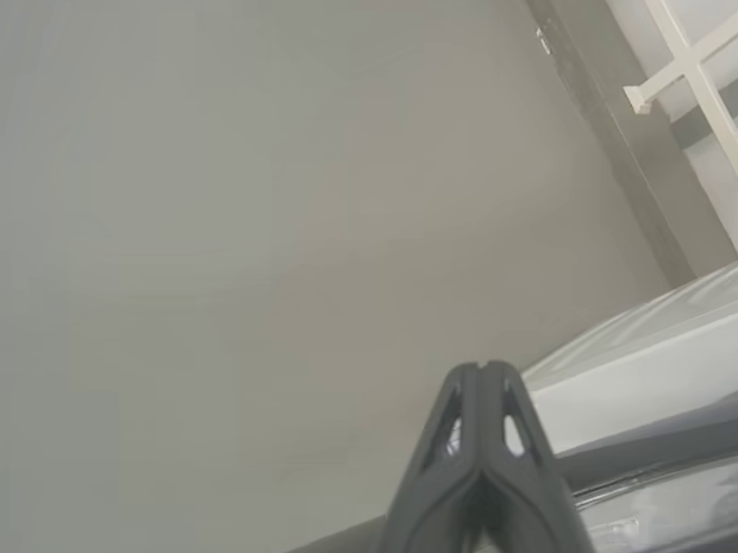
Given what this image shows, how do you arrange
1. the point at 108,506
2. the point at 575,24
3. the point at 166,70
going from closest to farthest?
the point at 108,506, the point at 166,70, the point at 575,24

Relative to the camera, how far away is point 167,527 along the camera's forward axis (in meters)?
0.598

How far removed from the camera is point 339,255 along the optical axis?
0.820 metres

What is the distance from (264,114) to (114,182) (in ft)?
0.742

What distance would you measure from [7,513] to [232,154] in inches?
17.89

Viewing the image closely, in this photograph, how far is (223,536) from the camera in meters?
0.618

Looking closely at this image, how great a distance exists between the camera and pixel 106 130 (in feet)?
2.397

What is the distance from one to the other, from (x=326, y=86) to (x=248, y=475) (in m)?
0.572

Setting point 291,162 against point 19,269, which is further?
point 291,162

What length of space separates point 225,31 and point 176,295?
40.4cm

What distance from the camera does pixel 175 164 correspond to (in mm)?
757

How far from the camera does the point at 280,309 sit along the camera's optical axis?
0.747m

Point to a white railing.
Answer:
[690, 73]

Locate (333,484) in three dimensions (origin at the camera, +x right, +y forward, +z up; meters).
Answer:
(-0.040, 0.696, -0.240)

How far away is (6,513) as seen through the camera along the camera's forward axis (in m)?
0.545

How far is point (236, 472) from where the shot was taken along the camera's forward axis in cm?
64.8

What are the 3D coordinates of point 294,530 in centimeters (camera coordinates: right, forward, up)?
(-7.9, 65.9, -27.5)

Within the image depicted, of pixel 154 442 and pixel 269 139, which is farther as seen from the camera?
pixel 269 139
